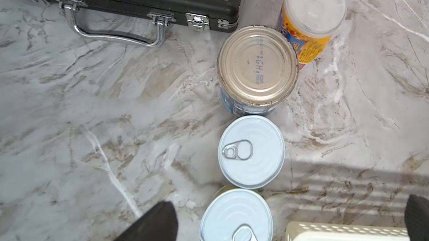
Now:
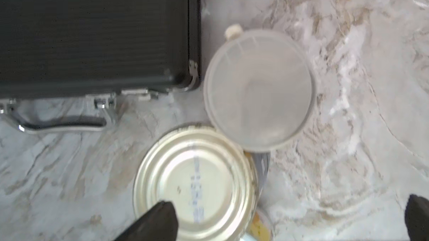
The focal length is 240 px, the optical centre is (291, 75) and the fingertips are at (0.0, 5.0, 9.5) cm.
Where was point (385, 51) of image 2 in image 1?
[363, 39]
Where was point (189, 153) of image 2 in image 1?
[257, 41]
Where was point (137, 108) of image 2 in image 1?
[179, 37]
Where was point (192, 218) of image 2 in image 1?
[255, 80]
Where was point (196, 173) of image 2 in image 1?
[260, 54]
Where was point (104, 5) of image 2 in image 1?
out of view
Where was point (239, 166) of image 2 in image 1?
[289, 56]
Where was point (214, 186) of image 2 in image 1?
[271, 64]
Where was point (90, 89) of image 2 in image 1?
[160, 3]
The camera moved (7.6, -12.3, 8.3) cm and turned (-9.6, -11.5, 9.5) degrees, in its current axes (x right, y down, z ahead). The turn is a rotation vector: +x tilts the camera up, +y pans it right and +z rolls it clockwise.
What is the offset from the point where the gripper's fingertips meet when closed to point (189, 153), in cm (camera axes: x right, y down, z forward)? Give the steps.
Same point in image 1: (257, 41)
Lens distortion: small
With the camera's turn undone = (257, 41) rotated by (9.6, 11.5, -9.5) degrees = (296, 2)
Shift in y = 2 - 153 = -151 px
Pixels from centre = 2 - 75 = -73 px
Depth = (focal length × move down - pixels from centre × move ahead) / shift = (240 × (-12.3) - (-73) × 8.3) / (-151) = (-2952 - (-605.9)) / (-151) = -2346.1 / (-151) = 15.5 cm
Right of the camera ≈ -6.6 cm
Down from the camera ≈ 4.7 cm
Offset = (right, down, depth) - fingertips = (-6.6, 4.7, 15.5) - (0.0, 5.0, 9.5) = (-6.6, -0.3, 6.0) cm
Is that point where the fingertips would close? no
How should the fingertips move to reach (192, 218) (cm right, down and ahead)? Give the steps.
Same point in image 1: (255, 80)
Lens distortion: small
With the camera's turn undone = (255, 80) rotated by (9.6, 11.5, -9.5) degrees = (301, 42)
Shift in y = 42 - 218 = -176 px
Pixels from centre = 42 - 75 = -33 px
Depth = (focal length × move down - pixels from centre × move ahead) / shift = (240 × (-12.3) - (-33) × 8.3) / (-176) = (-2952 - (-273.9)) / (-176) = -2678.1 / (-176) = 15.2 cm
Right of the camera ≈ -6.3 cm
Down from the camera ≈ 8.5 cm
Offset = (right, down, depth) - fingertips = (-6.3, 8.5, 15.2) - (0.0, 5.0, 9.5) = (-6.3, 3.5, 5.7) cm
Is that point where the fingertips would close? no
